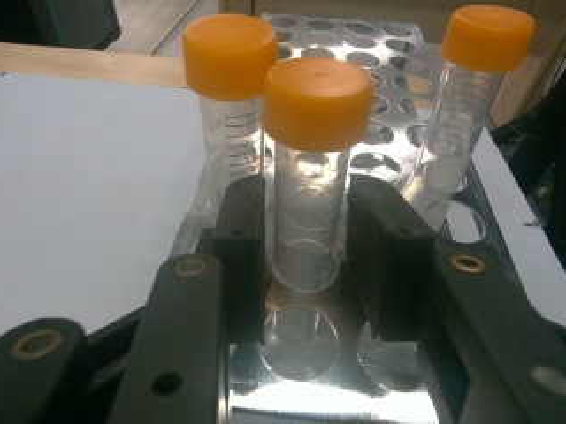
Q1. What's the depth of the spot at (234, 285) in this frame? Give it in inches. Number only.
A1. 2.9

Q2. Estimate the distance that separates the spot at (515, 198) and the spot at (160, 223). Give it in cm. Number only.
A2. 22.2

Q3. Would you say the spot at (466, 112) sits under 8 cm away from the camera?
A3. no

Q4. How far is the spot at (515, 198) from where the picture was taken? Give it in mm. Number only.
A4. 248

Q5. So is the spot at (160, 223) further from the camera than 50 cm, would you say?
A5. no

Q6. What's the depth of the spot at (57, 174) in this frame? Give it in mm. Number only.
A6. 237

